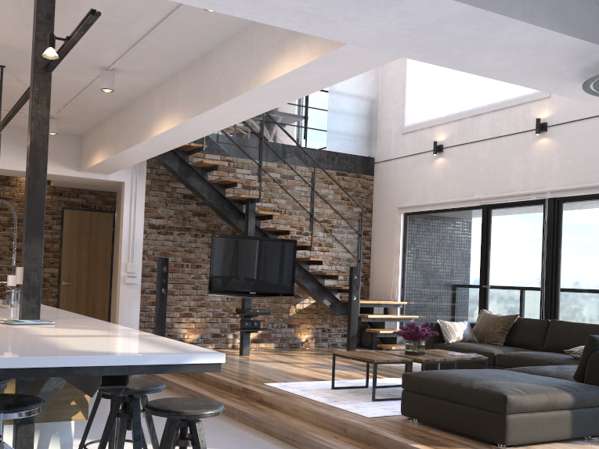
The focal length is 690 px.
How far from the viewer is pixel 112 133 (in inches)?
291

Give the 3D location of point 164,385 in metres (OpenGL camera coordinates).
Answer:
(-0.70, -0.83, -3.52)

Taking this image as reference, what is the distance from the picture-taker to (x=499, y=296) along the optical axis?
8655 millimetres

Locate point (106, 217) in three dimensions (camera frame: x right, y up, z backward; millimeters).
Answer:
(-2935, 101, -10463)

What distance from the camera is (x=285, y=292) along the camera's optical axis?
892 cm

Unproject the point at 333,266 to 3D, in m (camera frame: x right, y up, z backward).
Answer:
(0.51, -0.63, -10.46)

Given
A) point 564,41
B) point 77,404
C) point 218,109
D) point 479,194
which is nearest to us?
point 564,41

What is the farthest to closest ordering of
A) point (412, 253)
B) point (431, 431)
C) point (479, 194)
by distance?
point (412, 253), point (479, 194), point (431, 431)

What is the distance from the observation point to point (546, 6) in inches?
114

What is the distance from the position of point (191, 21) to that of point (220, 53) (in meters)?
0.46

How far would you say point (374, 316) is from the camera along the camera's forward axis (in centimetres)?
937

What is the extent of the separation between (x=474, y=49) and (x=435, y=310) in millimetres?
6795

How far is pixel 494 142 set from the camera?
8843 mm

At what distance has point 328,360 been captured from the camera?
8670 millimetres

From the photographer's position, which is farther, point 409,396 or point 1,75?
point 1,75

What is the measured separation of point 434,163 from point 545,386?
556cm

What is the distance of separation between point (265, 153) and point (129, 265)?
225cm

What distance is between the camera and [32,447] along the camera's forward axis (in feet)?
12.4

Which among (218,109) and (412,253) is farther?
(412,253)

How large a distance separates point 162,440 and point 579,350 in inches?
180

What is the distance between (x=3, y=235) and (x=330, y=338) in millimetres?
4962

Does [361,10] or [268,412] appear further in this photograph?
[268,412]

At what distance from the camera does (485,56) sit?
3.26 m
